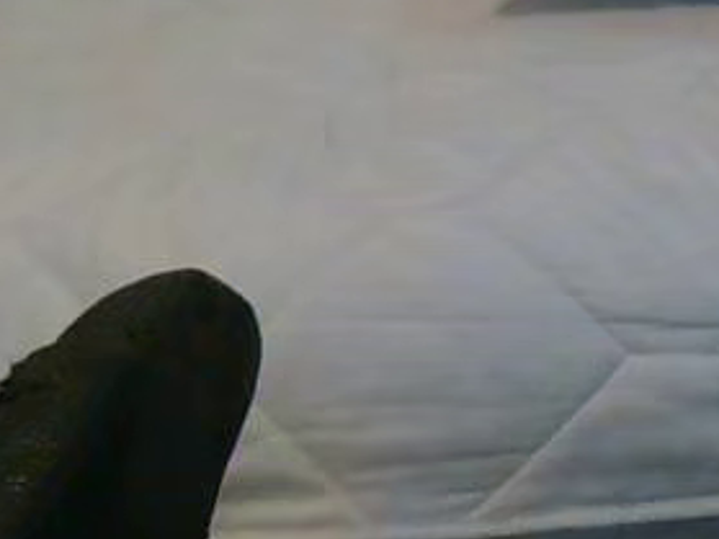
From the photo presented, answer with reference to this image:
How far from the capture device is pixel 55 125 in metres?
0.525

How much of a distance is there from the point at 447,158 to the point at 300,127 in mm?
76

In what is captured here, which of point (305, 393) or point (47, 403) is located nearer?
point (47, 403)

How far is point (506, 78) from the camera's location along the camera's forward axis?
47.3 cm

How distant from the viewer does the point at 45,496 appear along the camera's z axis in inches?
2.68

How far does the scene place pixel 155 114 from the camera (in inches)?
20.20

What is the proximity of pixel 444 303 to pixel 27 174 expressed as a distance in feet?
0.705

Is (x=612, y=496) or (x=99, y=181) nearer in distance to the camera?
(x=612, y=496)

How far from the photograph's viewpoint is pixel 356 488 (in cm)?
37.8

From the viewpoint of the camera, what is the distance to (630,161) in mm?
413

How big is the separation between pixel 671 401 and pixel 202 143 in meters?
0.240

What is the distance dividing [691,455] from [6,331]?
262 millimetres

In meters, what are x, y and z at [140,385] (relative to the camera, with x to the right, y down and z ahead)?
(-0.016, 0.009, 0.081)

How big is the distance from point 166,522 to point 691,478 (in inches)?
12.38

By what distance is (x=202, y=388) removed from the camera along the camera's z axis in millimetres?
92

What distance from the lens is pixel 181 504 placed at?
85 mm

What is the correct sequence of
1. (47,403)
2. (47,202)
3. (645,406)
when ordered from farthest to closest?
(47,202), (645,406), (47,403)

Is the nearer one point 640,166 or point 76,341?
point 76,341

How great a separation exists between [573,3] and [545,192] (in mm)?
146

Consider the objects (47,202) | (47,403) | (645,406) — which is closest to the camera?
(47,403)

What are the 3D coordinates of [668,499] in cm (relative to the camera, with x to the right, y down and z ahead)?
(10.9, 8.1, 36.4)

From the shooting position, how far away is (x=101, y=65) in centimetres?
56.8

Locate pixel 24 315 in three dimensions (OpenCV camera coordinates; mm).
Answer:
(-127, 18, 428)
